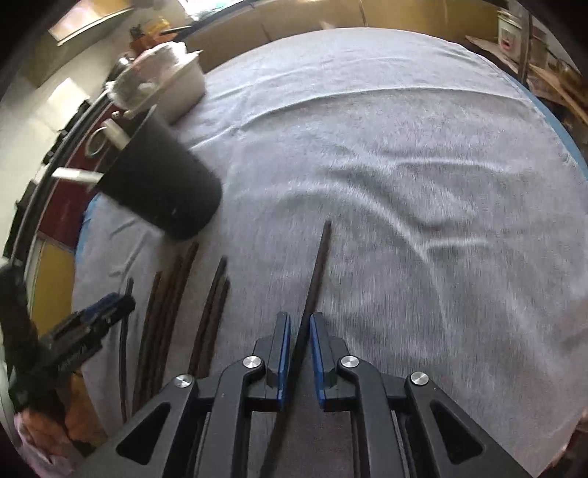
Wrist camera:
Given point 176,316 and point 172,87, return the one farther from the camera. Tell me briefly.
Probably point 172,87.
How far from point 176,316 is point 440,277? Tell me briefly.
Somewhere around 19.4 cm.
distance camera point 377,134
Answer in a sentence.
That's 15.9 cm.
How far off is point 172,87 from point 377,134? Tell me briefly.
Around 34.0 cm.
How far from the camera would you say point 244,368 is? Tell me briefly.
7.4 cm or so.
What's the camera's distance to point 440,277? Tell me briefly.
Depth: 11.3 cm.
Tell me how far into the scene point 274,375 sits, measured from the camera. Answer in a sentence.
It's about 7.3 cm away.
How far into the scene is point 196,263, counting from the camera? Answer in a sentence.
Its depth is about 17.5 cm.
